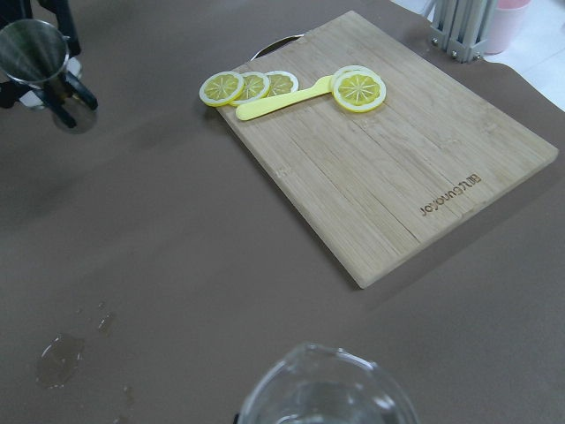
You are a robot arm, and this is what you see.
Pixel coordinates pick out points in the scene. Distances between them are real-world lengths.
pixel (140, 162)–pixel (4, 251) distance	17.0 centimetres
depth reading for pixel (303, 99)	47.1 centimetres
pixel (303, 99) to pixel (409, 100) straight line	11.9 centimetres
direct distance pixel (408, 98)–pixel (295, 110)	12.7 centimetres
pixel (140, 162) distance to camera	48.1 centimetres
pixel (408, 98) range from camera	45.8 centimetres
